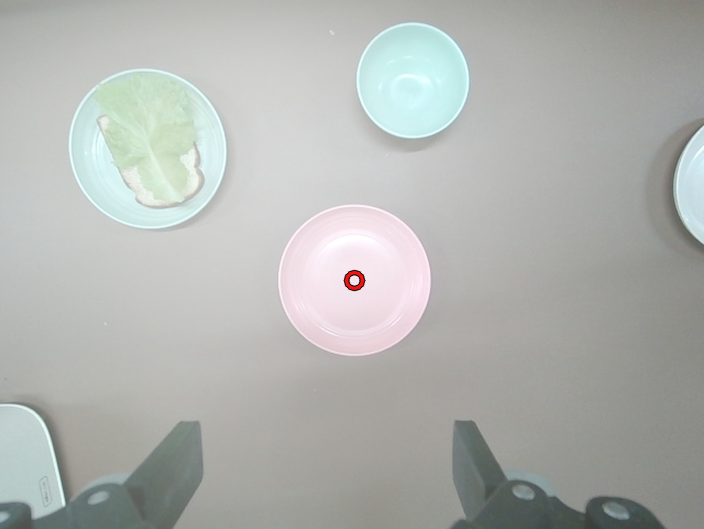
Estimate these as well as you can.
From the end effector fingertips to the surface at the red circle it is 41.4 cm.
